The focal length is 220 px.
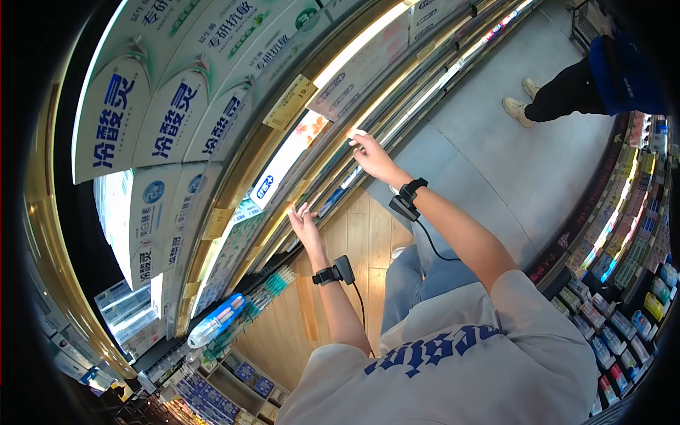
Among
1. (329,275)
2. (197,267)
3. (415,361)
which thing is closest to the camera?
(415,361)

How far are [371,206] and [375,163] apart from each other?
93.6 cm

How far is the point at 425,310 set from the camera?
1.549 feet

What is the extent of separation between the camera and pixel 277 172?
0.414 metres

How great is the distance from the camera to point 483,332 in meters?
0.226

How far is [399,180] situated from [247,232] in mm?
351

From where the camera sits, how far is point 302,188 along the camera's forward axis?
0.500m

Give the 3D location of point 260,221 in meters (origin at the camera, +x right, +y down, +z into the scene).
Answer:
(-0.223, 0.009, 0.477)

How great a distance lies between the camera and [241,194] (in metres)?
0.261

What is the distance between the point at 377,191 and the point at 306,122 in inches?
38.69

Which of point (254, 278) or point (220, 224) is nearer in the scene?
point (220, 224)

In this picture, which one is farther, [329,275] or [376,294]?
[376,294]

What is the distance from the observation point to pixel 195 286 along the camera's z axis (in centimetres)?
32.7

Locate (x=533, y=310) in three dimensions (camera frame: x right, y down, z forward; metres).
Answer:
(0.214, 0.112, 0.178)

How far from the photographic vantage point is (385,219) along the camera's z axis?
1.383 meters

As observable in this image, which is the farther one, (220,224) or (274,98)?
(220,224)

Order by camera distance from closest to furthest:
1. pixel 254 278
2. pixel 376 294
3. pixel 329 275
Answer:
pixel 329 275, pixel 254 278, pixel 376 294

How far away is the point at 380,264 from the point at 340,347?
111.1 centimetres

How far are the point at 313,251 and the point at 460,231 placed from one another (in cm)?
33.3

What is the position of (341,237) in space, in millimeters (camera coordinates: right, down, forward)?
(-96, 134, 1470)

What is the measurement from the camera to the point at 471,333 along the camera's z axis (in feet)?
0.800

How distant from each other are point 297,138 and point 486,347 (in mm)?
455

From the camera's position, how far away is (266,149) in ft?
0.779
